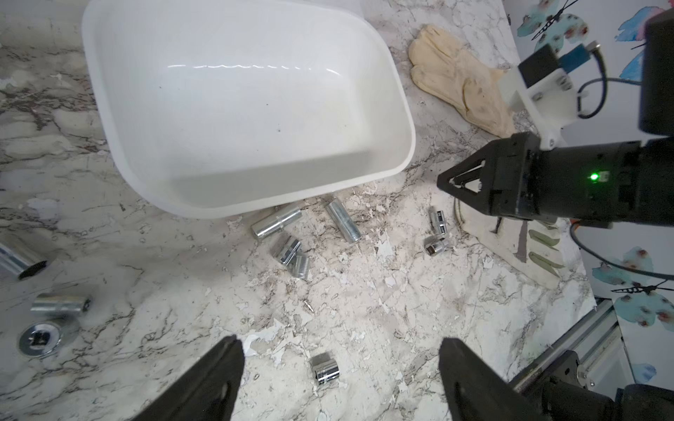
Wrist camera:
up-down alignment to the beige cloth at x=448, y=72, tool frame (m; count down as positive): -0.11
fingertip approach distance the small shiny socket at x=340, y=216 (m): 0.16
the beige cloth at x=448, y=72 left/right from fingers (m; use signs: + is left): -0.18
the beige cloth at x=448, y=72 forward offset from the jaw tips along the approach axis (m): 0.38
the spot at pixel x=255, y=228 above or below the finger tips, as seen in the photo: above
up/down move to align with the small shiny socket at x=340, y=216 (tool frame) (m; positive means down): 0.03
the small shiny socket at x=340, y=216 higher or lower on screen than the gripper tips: higher
